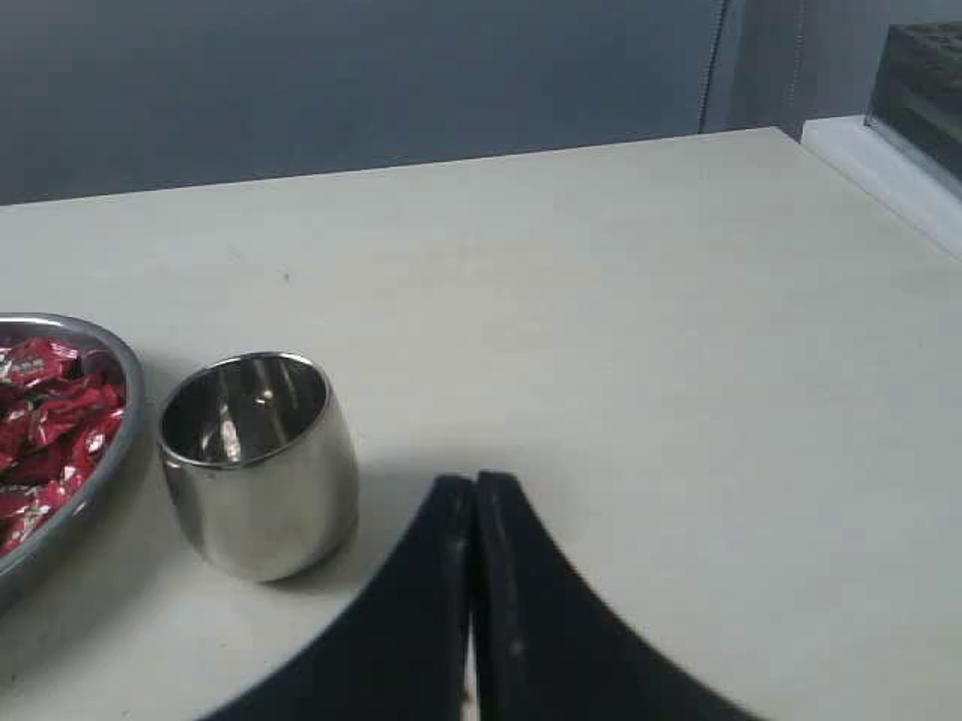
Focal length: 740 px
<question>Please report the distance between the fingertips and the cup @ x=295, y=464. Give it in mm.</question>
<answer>My estimate: 170 mm.</answer>
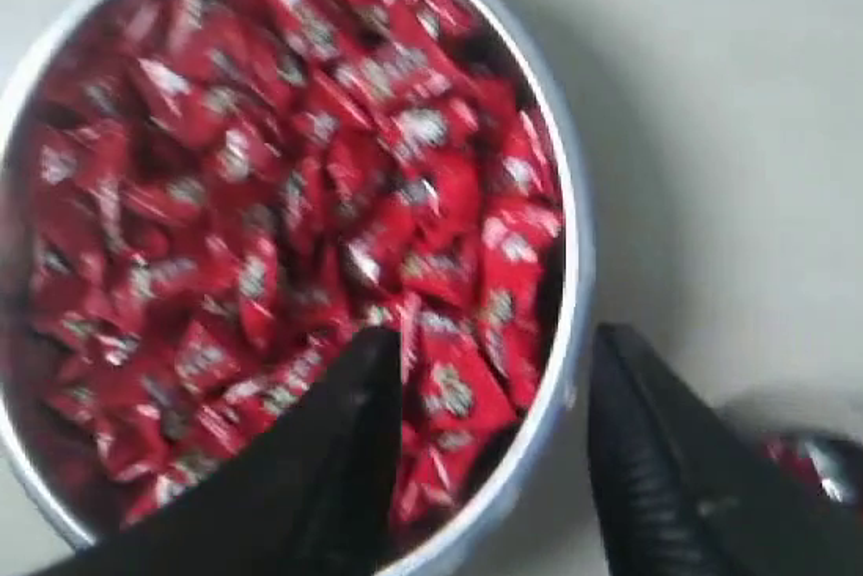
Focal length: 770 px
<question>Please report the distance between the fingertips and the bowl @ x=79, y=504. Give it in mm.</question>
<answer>My estimate: 224 mm.</answer>
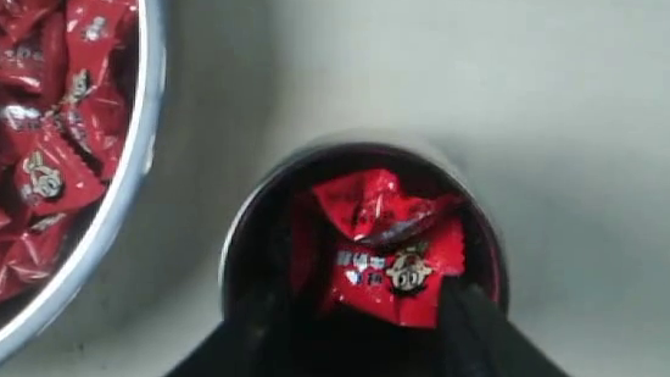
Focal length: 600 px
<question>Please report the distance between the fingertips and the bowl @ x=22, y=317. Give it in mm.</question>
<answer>My estimate: 118 mm.</answer>
